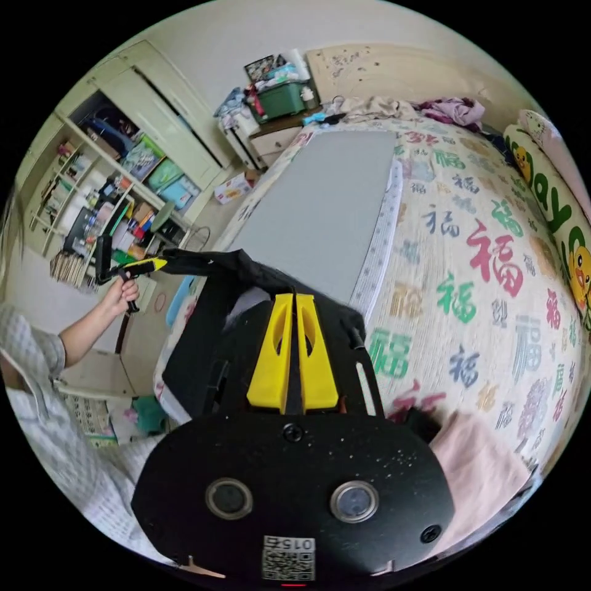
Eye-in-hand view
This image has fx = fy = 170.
Give the depth of point column 172, row 241 relative to the camera.
[A] 373.7 centimetres
[B] 239.0 centimetres
[C] 152.8 centimetres
-> [C] 152.8 centimetres
Is point column 164, row 175 at a shallower depth than point column 173, row 397?
[A] Yes
[B] No
-> [B] No
Depth of point column 266, row 446 from the viewer?
[A] 1.1 centimetres
[B] 4.0 centimetres
[C] 2.1 centimetres
[D] 0.5 centimetres
-> [B] 4.0 centimetres
Give the depth of point column 449, row 315 relative to the camera.
[A] 39.6 centimetres
[B] 12.2 centimetres
[C] 26.8 centimetres
[D] 18.1 centimetres
-> [C] 26.8 centimetres
How far is point column 170, row 184 from where the picture was taken?
[A] 47.4 centimetres
[B] 133.1 centimetres
[C] 223.1 centimetres
[D] 79.5 centimetres
-> [B] 133.1 centimetres
Depth estimate for point column 211, row 350, please.
[A] 71.5 centimetres
[B] 122.8 centimetres
[C] 41.6 centimetres
-> [C] 41.6 centimetres
